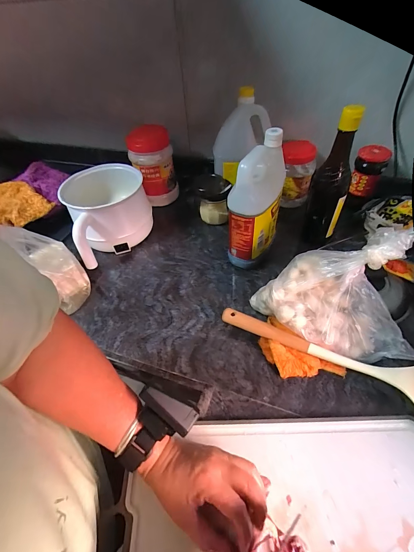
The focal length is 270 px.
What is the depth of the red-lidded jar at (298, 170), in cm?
63.2
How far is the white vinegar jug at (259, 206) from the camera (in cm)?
50.7
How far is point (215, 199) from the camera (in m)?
0.611
